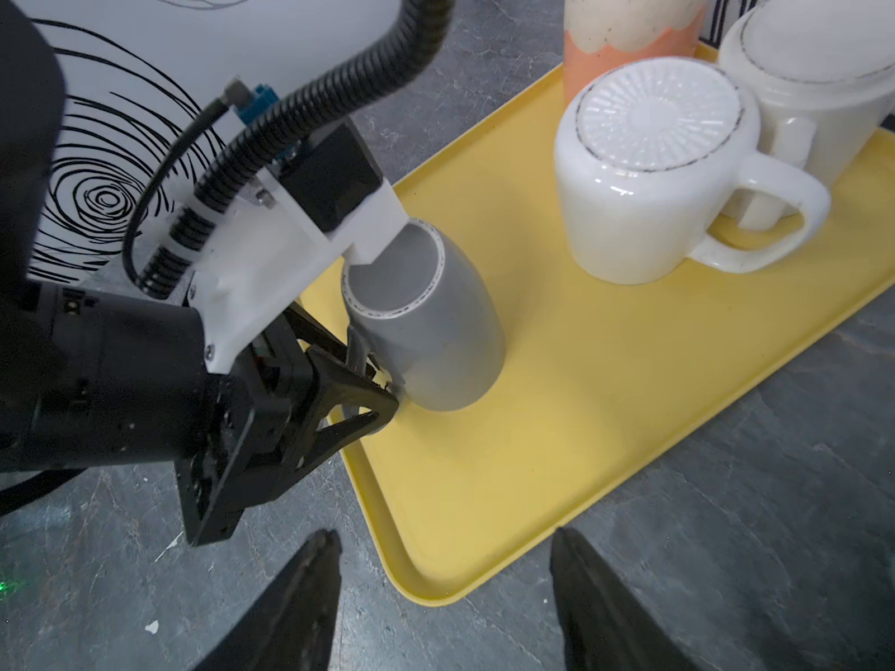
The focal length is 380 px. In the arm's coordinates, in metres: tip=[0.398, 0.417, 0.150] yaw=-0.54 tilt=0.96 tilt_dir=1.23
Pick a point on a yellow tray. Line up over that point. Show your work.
Yellow tray: pixel (626, 362)
Where the gripper would land: (504, 541)
Offset right in the image ≈ 0.080 m
Offset up in the image ≈ 0.090 m
Image right, in the arm's axes = (cos(yaw), sin(yaw)) = (cos(-0.54), sin(-0.54)) = (0.858, -0.514)
Image up, in the arm's axes = (-sin(yaw), cos(yaw)) = (0.514, 0.858)
Move = offset right × image right + offset up × image up = 0.080 × (0.858, -0.514) + 0.090 × (0.514, 0.858) = (0.115, 0.036) m
Goal = tip + move = (0.398, 0.417) + (0.115, 0.036) = (0.513, 0.453) m
Length of the move = √(0.115² + 0.036²) = 0.121 m
Lined up before moving (within 0.02 m)? 0.121 ≥ 0.02, so no
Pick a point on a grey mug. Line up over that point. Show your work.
Grey mug: pixel (425, 325)
Where the gripper would land: (504, 541)
Offset right in the image ≈ -0.022 m
Offset up in the image ≈ 0.088 m
Image right, in the arm's axes = (cos(yaw), sin(yaw)) = (cos(-0.54), sin(-0.54)) = (0.858, -0.514)
Image up, in the arm's axes = (-sin(yaw), cos(yaw)) = (0.514, 0.858)
Move = offset right × image right + offset up × image up = -0.022 × (0.858, -0.514) + 0.088 × (0.514, 0.858) = (0.026, 0.087) m
Goal = tip + move = (0.398, 0.417) + (0.026, 0.087) = (0.424, 0.504) m
Length of the move = √(0.026² + 0.087²) = 0.091 m
Lined up before moving (within 0.02 m)? 0.091 ≥ 0.02, so no
